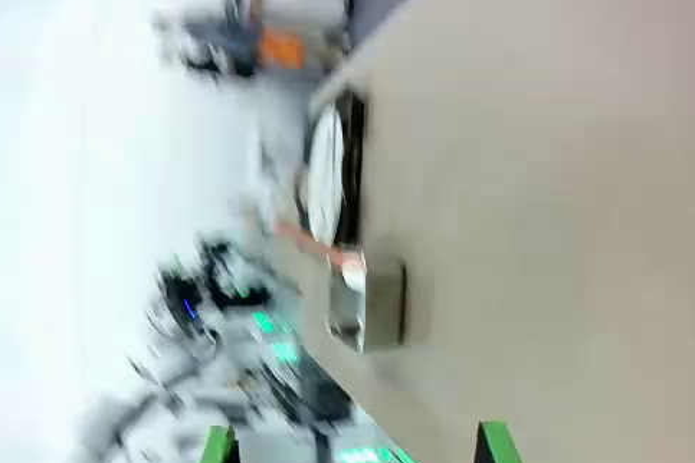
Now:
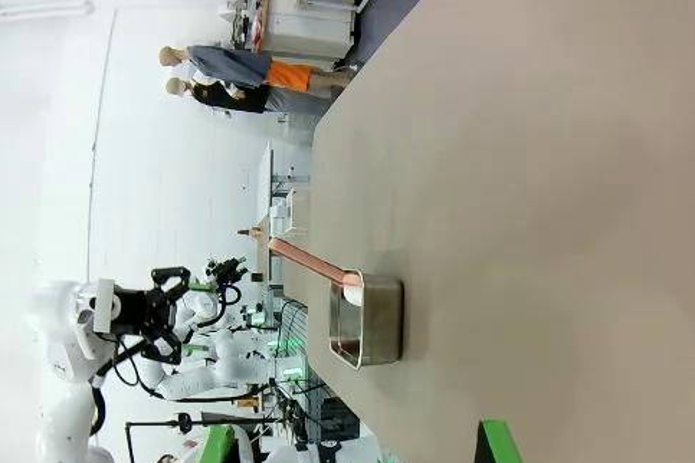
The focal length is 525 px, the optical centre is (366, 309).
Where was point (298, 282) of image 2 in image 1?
[291, 262]
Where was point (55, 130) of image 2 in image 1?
[43, 105]
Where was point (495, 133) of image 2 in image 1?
[509, 119]
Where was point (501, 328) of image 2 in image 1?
[512, 322]
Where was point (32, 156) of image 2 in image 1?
[19, 132]
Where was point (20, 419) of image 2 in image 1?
[9, 398]
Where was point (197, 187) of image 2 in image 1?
[186, 162]
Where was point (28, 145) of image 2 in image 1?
[15, 122]
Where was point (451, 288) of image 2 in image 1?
[457, 277]
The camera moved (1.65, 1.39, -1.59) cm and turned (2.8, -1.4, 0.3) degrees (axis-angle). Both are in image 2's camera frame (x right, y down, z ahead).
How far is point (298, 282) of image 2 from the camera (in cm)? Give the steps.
Match in image 1: (291, 262)
Lens distortion: small
Corrected for the turn = (291, 262) rotated by (-2.8, 1.4, -0.3) degrees = (304, 288)
Shift in x = 304 − 298 = 6 px, too small to triangulate
Depth ≈ 243.0 cm
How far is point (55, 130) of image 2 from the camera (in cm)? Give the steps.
Match in image 1: (43, 105)
Lens distortion: too large to triangulate
Depth ≈ 373.1 cm
